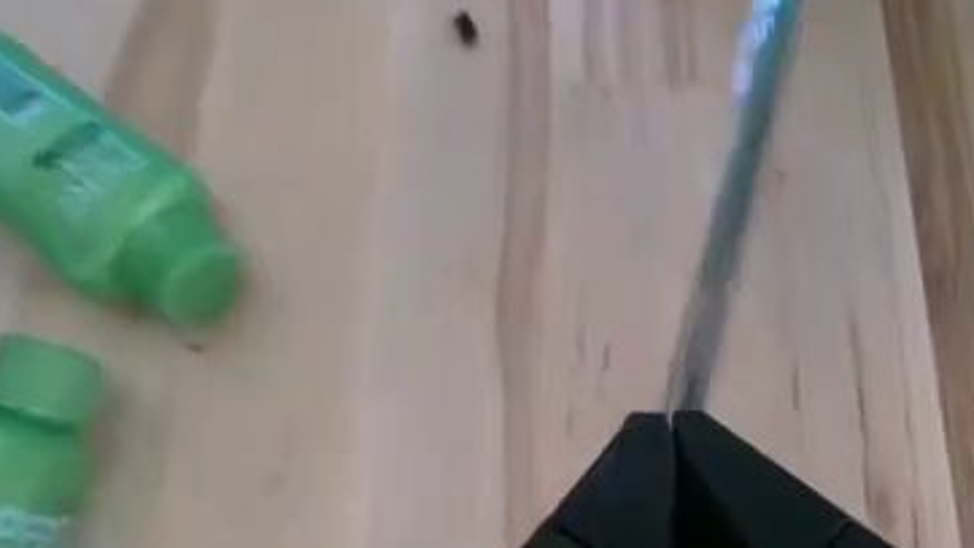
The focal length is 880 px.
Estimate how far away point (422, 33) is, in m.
0.239
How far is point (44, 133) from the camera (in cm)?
20.4
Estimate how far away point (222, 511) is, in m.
0.194
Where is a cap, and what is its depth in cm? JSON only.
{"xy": [36, 381], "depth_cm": 18.1}
